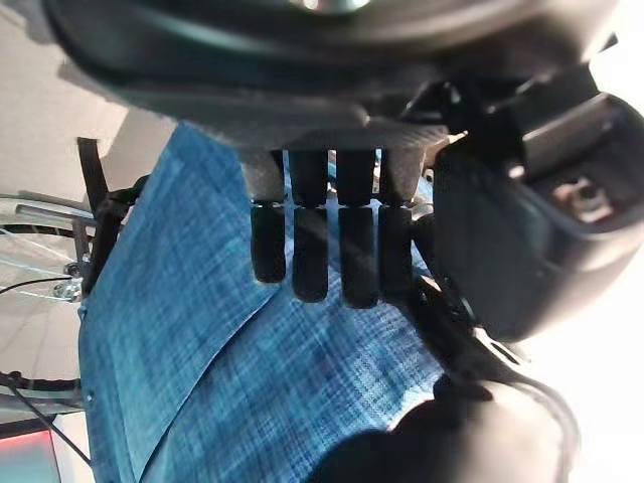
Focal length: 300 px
Taking 400 millimeters as the threshold, is the point at x=377, y=405 beyond it from the camera? Yes or no?
no
Depth check: is the point at x=422, y=284 in front of the point at x=462, y=171 from the camera's point of view? Yes or no?
no
Roughly how far is the point at x=265, y=162 from the point at x=377, y=405 in the actual scene? I need it in millimetres. A rough figure will do.
~177 millimeters
Quick one: depth of the point at x=259, y=170? I need it in millimetres. A rough figure will do.
~122 millimeters
In the actual world, the point at x=422, y=284 is how far from the point at x=59, y=152? I need it in millimetres. A rough figure will do.
~847 millimeters
The point at x=307, y=146 and the point at x=59, y=152: which of them is farther from the lens?
the point at x=59, y=152
At what distance from the camera does the point at x=265, y=162 appear? I need it in millimetres. A rough figure will do.
~119 millimeters
